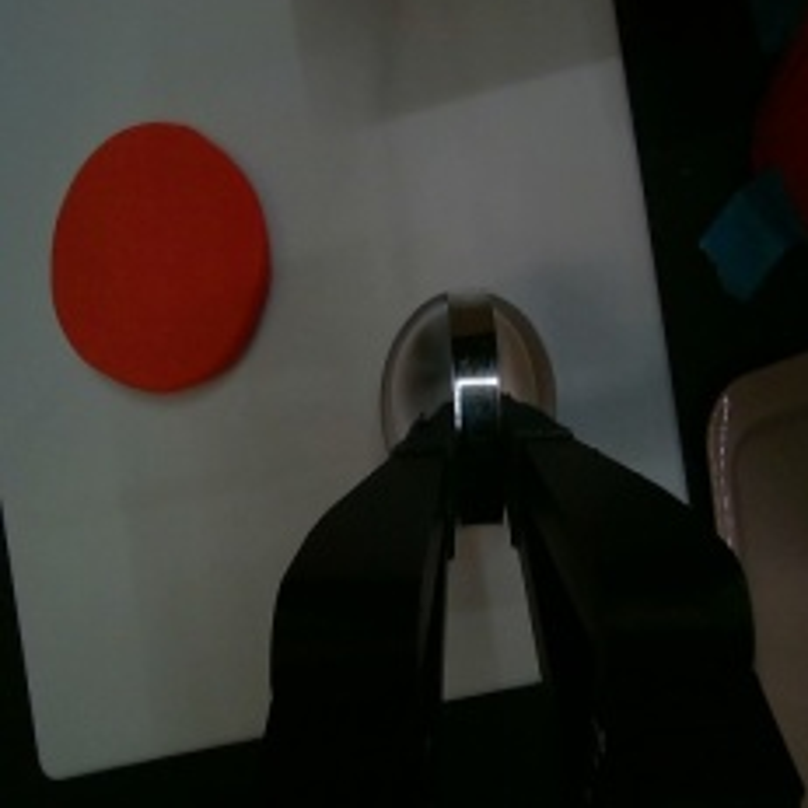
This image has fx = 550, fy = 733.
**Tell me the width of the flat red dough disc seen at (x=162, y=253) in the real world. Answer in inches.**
3.4 in or so.

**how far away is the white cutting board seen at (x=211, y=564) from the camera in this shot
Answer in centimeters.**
About 21.3 cm.

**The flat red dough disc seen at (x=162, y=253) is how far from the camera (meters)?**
Around 0.208 m.

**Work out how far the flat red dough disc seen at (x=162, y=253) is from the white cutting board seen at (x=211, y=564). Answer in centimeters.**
Straight line: 9.2 cm.

